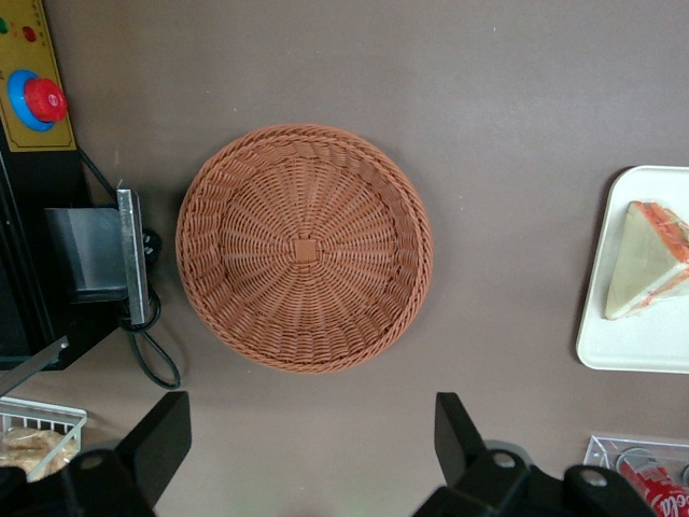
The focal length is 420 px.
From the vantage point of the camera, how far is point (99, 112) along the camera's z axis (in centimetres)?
49.0

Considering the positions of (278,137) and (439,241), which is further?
(439,241)

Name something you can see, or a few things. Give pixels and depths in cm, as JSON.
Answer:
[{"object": "tray", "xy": [635, 345], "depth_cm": 55.4}]

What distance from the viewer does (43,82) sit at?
1.386 ft

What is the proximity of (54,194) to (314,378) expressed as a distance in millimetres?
387

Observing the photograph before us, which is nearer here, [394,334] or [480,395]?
[394,334]

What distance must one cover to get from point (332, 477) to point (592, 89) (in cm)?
62.6

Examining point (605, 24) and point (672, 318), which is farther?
point (672, 318)

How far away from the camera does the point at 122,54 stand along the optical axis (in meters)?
0.472

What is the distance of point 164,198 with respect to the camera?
1.699ft

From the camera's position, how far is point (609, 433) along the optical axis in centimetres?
59.7

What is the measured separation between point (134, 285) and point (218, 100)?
23.2 centimetres

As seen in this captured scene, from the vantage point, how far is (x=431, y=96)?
0.475 metres

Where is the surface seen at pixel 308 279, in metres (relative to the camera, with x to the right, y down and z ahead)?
(-0.050, 0.020, 0.533)

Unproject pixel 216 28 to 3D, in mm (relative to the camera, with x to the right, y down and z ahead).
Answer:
(-145, -262, 461)

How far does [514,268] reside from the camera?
0.531 meters

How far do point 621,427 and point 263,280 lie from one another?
1.791ft

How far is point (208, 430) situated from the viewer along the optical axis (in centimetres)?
61.7
